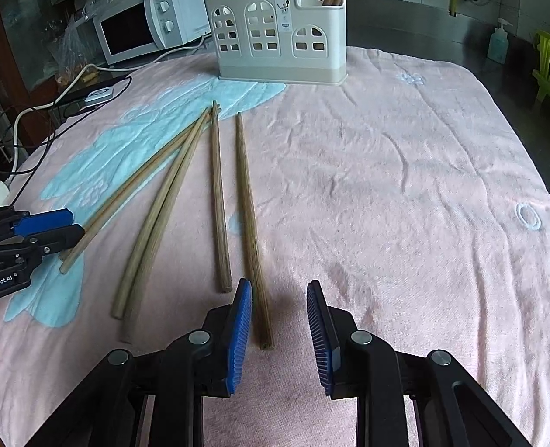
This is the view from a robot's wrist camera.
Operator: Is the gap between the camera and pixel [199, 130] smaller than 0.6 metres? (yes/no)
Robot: yes
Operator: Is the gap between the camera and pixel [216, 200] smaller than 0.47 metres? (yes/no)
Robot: yes
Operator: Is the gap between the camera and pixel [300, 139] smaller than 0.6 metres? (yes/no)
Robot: yes
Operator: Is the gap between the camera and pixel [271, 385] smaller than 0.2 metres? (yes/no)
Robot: yes
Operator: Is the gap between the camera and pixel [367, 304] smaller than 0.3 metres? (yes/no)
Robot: yes
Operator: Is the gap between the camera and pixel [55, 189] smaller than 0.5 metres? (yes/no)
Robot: yes
